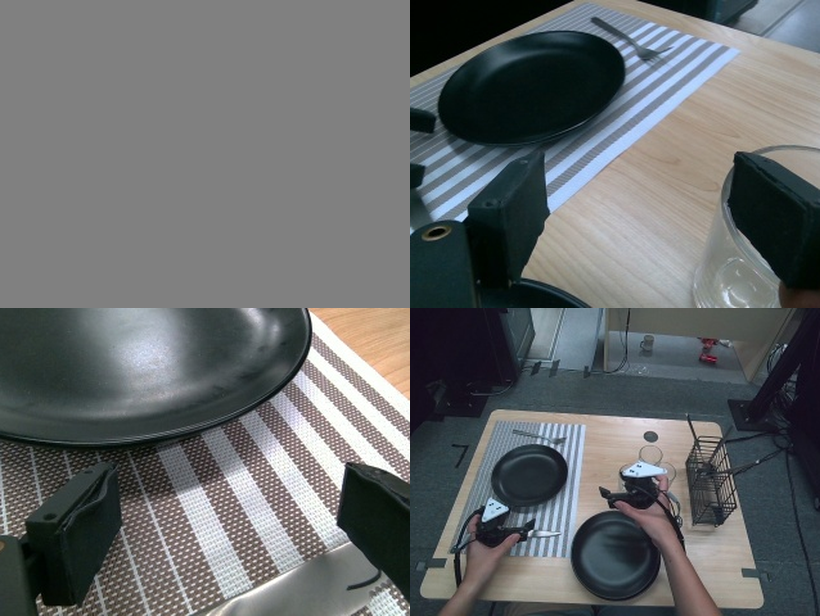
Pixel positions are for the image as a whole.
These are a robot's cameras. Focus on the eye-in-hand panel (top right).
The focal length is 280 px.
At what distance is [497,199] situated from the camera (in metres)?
0.07

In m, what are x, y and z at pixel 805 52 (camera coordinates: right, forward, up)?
(0.236, 0.342, 0.126)

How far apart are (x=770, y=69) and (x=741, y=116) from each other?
3.69 inches

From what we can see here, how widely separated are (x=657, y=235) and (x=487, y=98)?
255 millimetres

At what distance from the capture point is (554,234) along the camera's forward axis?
217 mm

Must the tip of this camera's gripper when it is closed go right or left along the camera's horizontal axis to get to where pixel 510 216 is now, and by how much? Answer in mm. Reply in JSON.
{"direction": "left", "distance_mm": 35}

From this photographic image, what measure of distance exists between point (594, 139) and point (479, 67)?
0.20 metres

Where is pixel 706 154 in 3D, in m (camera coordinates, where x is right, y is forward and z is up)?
(0.084, 0.254, -0.001)

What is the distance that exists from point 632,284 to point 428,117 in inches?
10.43

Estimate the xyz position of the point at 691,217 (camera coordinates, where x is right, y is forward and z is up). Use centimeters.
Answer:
(5.9, 21.5, -4.9)

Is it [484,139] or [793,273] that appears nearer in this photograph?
[793,273]

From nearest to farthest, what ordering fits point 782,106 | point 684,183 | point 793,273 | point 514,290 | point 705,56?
point 793,273, point 514,290, point 684,183, point 782,106, point 705,56

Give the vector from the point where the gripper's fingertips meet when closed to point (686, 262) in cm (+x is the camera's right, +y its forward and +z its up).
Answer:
(4.1, 8.2, -6.7)

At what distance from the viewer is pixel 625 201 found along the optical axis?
0.756 feet

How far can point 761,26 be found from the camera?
166.8 cm

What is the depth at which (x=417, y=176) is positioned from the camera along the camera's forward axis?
227 mm

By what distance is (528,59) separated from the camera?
37.1 centimetres

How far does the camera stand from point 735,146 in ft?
0.84

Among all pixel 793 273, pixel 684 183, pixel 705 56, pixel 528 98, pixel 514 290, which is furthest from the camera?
pixel 705 56

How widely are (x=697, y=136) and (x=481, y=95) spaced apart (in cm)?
25.5

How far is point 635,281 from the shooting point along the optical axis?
0.19 metres

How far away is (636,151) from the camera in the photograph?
264 millimetres

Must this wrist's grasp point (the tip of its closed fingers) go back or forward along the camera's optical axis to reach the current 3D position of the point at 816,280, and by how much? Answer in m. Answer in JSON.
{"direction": "back", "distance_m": 0.042}

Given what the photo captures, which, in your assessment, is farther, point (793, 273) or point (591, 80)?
point (591, 80)

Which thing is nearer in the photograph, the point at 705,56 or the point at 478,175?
the point at 478,175

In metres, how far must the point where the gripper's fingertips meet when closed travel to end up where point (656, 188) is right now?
0.13

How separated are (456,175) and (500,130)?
0.198 feet
